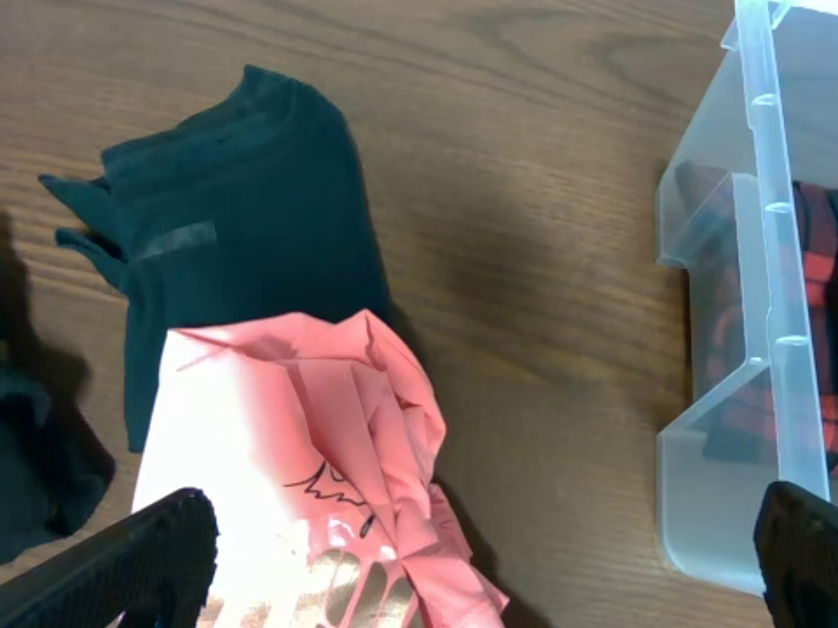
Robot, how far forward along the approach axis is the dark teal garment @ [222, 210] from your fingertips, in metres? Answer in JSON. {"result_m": 0.205}
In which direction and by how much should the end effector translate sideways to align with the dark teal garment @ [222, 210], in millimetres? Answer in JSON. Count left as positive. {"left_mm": 125}
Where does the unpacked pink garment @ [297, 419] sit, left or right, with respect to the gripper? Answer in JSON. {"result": "left"}
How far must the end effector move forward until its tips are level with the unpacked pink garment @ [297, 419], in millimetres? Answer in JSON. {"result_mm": 101}
